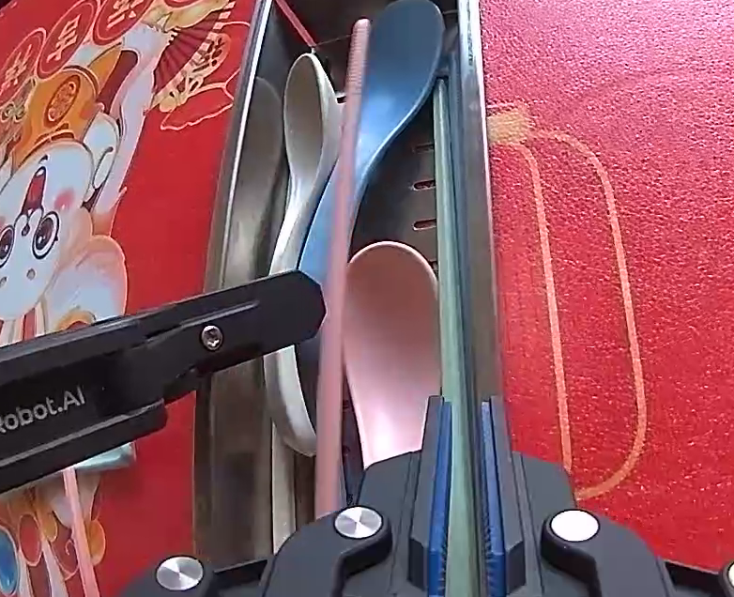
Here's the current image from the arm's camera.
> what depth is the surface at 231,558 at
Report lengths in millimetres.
around 170 mm
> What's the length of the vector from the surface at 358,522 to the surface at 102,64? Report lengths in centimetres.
around 36.9 cm
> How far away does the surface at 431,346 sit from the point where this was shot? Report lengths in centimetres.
around 17.7 cm
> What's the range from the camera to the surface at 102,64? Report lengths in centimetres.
around 34.3 cm
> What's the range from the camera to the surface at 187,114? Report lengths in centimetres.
around 28.4 cm
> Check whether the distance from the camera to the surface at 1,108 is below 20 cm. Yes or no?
no
